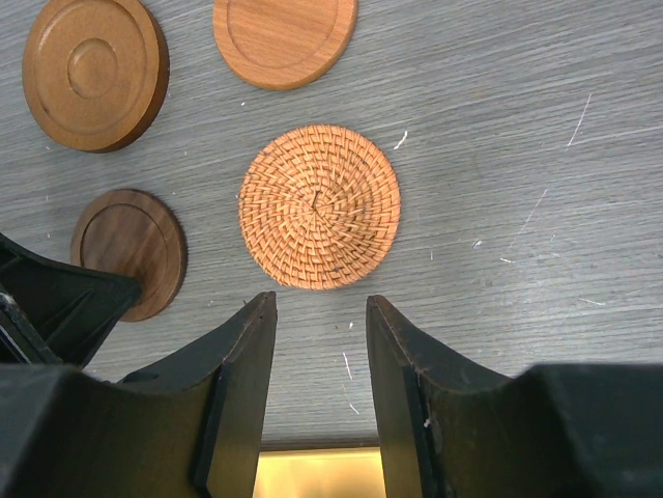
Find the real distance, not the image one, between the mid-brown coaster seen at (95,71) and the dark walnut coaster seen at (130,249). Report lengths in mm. About 123 millimeters
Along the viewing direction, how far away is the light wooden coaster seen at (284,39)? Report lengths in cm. About 24.1 centimeters
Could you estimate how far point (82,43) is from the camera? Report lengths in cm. About 27.3 centimeters
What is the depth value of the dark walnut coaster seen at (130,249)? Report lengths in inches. About 10.7 inches
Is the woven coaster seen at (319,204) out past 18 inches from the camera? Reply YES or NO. NO
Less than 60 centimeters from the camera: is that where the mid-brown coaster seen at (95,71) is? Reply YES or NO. YES
